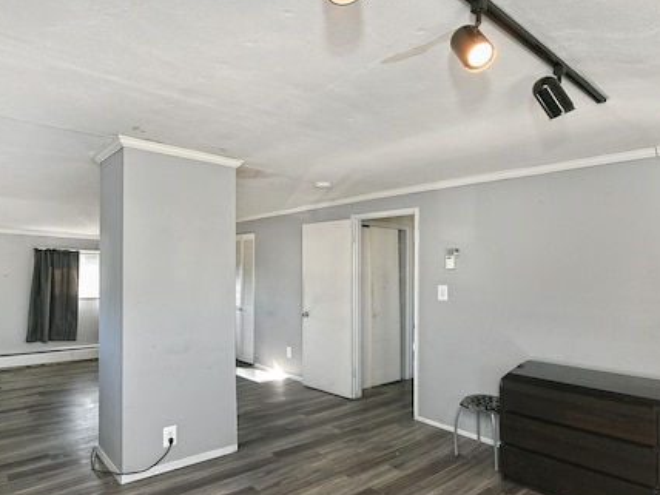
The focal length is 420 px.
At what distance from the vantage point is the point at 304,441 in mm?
3457

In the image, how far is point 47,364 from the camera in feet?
21.6

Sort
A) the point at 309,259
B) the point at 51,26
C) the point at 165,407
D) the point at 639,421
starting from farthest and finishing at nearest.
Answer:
the point at 309,259, the point at 165,407, the point at 639,421, the point at 51,26

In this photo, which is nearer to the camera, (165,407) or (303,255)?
(165,407)

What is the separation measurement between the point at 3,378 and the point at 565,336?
683 cm

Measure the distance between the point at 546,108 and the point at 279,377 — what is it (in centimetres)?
469

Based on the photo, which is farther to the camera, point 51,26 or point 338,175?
point 338,175

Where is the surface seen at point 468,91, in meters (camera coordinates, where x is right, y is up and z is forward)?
(0.64, 0.71, 2.01)

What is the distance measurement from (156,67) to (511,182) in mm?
2742

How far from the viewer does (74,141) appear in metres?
2.83

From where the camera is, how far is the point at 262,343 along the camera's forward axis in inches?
235

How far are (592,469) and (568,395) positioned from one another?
0.43m

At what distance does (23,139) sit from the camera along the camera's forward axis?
2775mm

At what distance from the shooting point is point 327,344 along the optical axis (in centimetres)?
491

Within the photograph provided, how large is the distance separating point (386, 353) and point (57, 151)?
3.93 metres

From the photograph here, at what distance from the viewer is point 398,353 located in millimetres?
5356

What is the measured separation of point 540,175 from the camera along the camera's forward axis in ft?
10.8

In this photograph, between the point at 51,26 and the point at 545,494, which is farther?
the point at 545,494

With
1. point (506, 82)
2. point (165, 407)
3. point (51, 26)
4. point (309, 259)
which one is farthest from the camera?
point (309, 259)

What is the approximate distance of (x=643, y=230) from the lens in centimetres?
278

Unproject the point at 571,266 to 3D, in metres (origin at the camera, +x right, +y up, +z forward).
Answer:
(1.78, -0.15, 3.09)

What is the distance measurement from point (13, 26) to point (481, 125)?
216 cm

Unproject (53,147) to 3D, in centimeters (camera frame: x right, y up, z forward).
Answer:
(-187, 67, 295)
